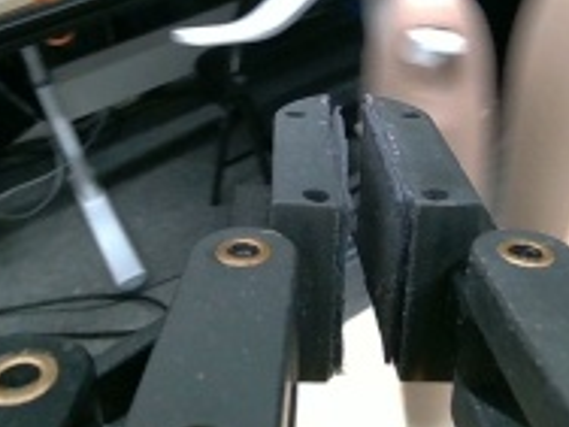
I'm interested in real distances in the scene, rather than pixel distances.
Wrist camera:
Q: Distance, the spot at pixel x=282, y=252 to the spot at pixel x=55, y=240? A rough figure will do.
A: Roughly 1.8m in a straight line.
Q: Is the spot at pixel x=282, y=252 at a shallower depth than the spot at pixel x=358, y=77?
A: Yes
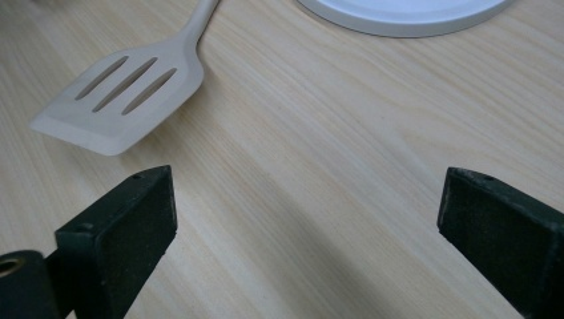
Q: Is the spot at pixel x=170, y=295 at a shallower depth than the spot at pixel x=176, y=43?
A: Yes
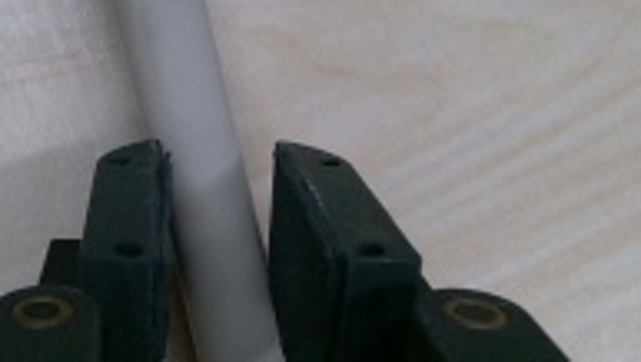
Q: Is the spot at pixel x=297, y=114 at a shallower depth than the spot at pixel x=194, y=313?
A: No
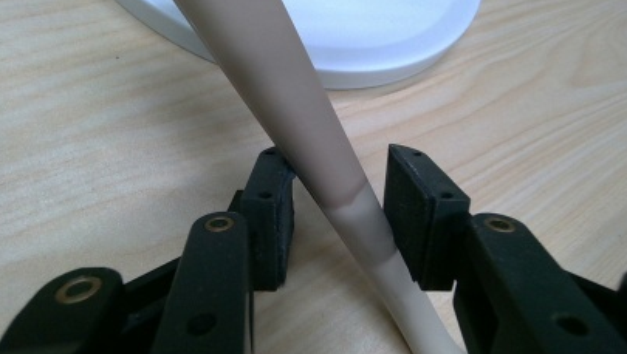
Q: Is the spot at pixel x=19, y=130 at a shallower depth than the spot at pixel x=493, y=99?
A: Yes
